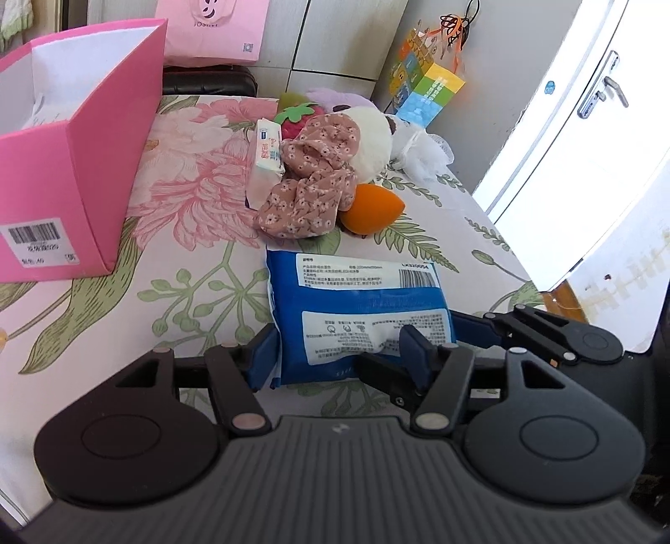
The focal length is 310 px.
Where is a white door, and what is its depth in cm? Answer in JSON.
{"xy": [586, 125], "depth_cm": 56.6}
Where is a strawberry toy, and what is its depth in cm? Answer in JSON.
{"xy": [300, 114], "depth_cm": 28.6}
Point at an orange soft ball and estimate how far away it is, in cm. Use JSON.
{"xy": [372, 209], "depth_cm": 23.1}
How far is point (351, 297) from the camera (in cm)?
16.6
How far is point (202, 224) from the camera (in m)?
0.212
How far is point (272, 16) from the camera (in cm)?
73.4
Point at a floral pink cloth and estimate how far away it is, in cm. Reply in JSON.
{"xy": [310, 184], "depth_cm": 20.2}
